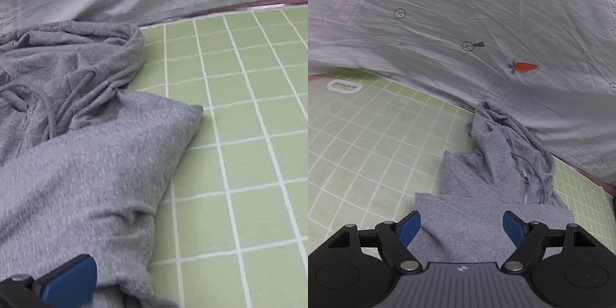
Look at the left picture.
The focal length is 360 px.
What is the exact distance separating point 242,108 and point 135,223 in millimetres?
148

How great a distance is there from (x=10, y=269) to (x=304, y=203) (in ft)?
0.641

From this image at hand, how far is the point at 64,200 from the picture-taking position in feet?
0.716

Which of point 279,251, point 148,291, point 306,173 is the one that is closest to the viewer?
point 148,291

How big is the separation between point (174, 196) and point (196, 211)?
22 millimetres

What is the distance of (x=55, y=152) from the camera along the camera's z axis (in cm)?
24.9

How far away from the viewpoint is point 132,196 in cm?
20.8

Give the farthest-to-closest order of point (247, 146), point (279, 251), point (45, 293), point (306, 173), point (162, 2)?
1. point (162, 2)
2. point (247, 146)
3. point (306, 173)
4. point (279, 251)
5. point (45, 293)

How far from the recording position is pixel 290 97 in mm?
294

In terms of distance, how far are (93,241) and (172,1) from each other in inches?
13.98

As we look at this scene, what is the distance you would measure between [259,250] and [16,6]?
0.452 metres

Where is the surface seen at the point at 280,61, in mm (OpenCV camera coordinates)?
(125, -95, 336)

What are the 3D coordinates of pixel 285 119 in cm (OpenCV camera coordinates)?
(10.7, -2.9, 27.6)

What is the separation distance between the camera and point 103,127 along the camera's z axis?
0.271 meters

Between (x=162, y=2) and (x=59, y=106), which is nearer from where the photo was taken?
(x=59, y=106)

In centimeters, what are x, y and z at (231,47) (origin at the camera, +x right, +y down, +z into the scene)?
(8.2, -11.8, 37.1)

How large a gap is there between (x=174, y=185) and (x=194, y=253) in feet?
0.191

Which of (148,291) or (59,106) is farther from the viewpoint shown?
(59,106)

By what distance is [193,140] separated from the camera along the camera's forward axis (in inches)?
11.19

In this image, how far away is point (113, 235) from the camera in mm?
186

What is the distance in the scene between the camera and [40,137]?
11.85 inches

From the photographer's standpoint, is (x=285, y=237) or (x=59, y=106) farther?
(x=59, y=106)

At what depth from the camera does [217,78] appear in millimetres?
334
